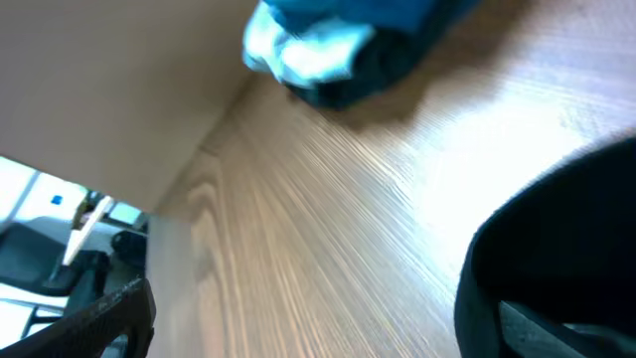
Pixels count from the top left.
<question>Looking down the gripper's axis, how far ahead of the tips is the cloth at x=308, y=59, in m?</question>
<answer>0.257</answer>
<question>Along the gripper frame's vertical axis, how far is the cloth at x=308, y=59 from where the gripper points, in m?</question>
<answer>up: 0.047</answer>
